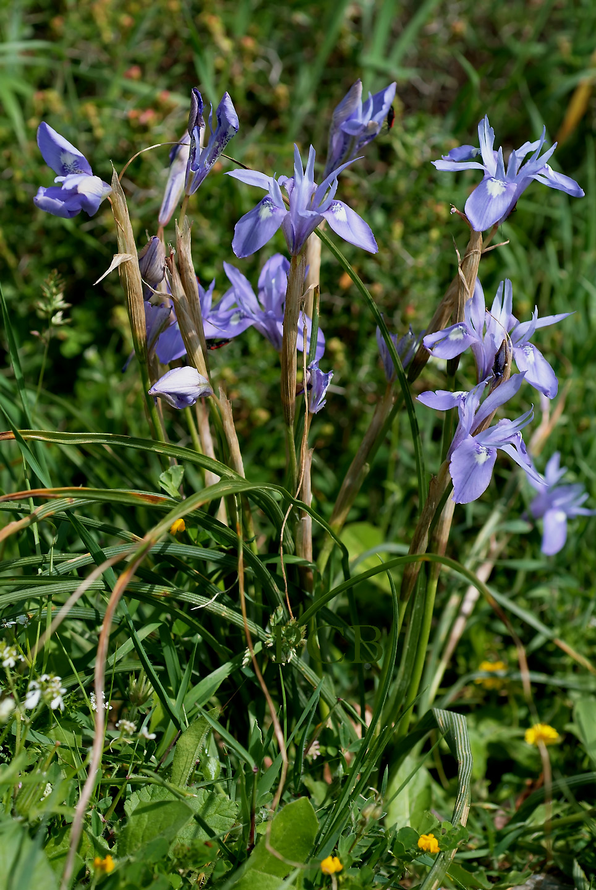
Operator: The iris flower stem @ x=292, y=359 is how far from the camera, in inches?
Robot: Looks like 11.0in.
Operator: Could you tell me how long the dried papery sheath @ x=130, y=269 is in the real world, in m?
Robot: I'd guess 0.054m.
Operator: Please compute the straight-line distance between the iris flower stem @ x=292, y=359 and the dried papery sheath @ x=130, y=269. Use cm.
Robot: The distance is about 5.1cm.
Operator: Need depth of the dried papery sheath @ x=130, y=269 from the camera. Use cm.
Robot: Its depth is about 27.2cm.
